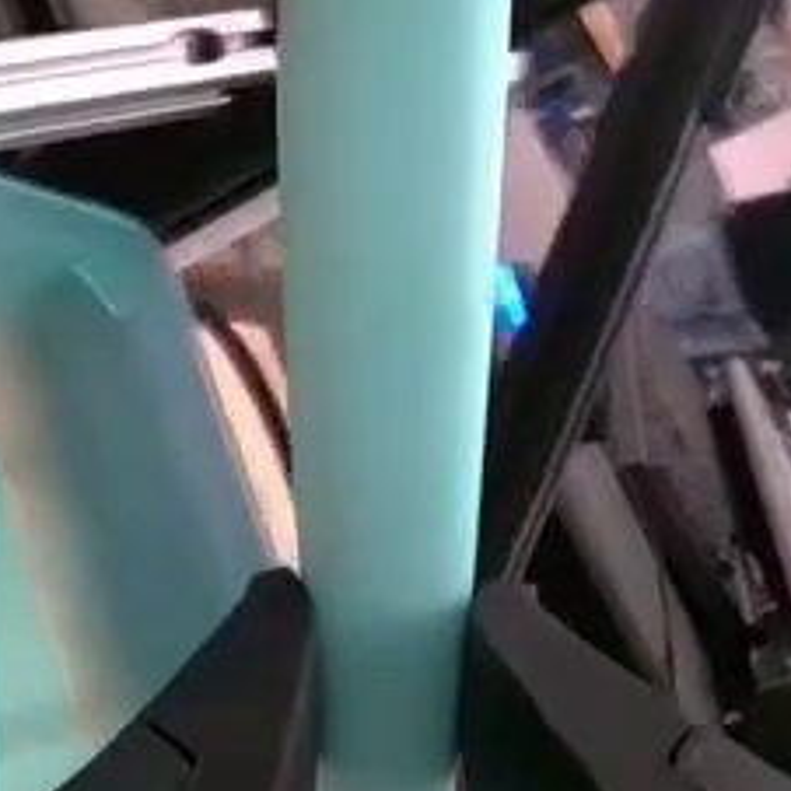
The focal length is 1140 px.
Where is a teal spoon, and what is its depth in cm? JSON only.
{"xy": [393, 257], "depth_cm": 7.9}
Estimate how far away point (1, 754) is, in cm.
26.2
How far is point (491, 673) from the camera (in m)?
0.086
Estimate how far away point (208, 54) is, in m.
0.289
